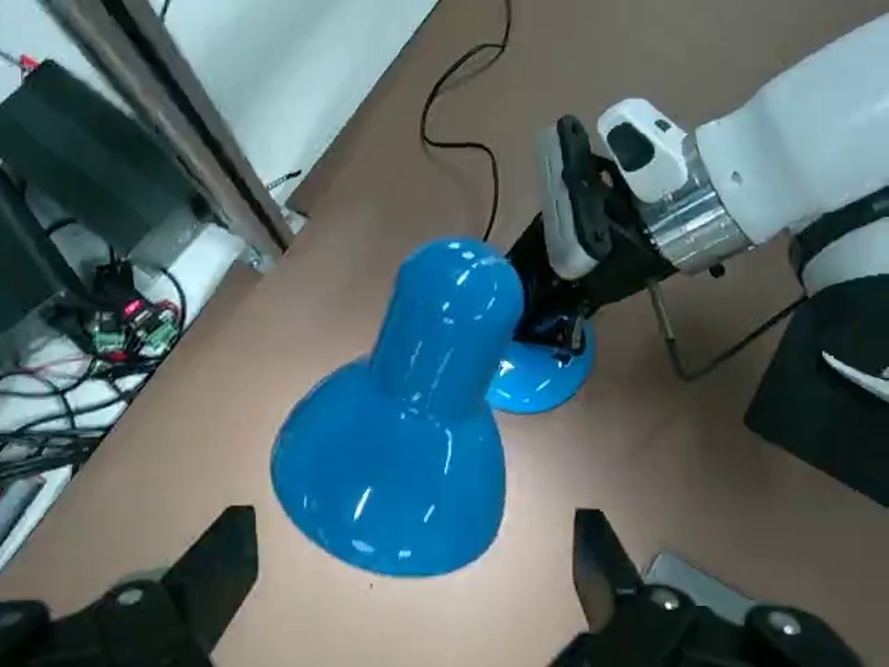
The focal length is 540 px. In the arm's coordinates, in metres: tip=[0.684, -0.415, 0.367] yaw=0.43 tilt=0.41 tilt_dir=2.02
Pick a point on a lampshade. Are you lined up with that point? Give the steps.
Lampshade: pixel (410, 445)
Going straight down, the gripper lands at: (429, 512)
Error right in the image: about -0.007 m
Error up in the image: about 0.025 m
Image right, in the arm's axes = (cos(yaw), sin(yaw)) = (cos(0.43), sin(0.43)) = (0.909, 0.417)
Image up, in the arm's axes = (-sin(yaw), cos(yaw)) = (-0.417, 0.909)
Move = error right * image right + error up * image up = -0.007 * (0.909, 0.417) + 0.025 * (-0.417, 0.909) = (-0.017, 0.020) m
Goal = tip + move = (0.684, -0.415) + (-0.017, 0.020) = (0.667, -0.395) m
Length of the move = sqrt((-0.017)^2 + 0.020^2) = 0.026 m
Lined up (within 0.02 m)? 0.026 >= 0.02, so no
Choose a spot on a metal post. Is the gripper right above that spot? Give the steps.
Metal post: pixel (182, 125)
Going straight down, the gripper lands at: (429, 512)
Error right in the image: about -0.176 m
Error up in the image: about 0.247 m
Image right, in the arm's axes = (cos(yaw), sin(yaw)) = (cos(0.43), sin(0.43)) = (0.909, 0.417)
Image up, in the arm's axes = (-sin(yaw), cos(yaw)) = (-0.417, 0.909)
Move = error right * image right + error up * image up = -0.176 * (0.909, 0.417) + 0.247 * (-0.417, 0.909) = (-0.263, 0.151) m
Goal = tip + move = (0.684, -0.415) + (-0.263, 0.151) = (0.421, -0.264) m
Length of the move = sqrt((-0.263)^2 + 0.151^2) = 0.303 m
Lined up (within 0.02 m)? 0.303 >= 0.02, so no
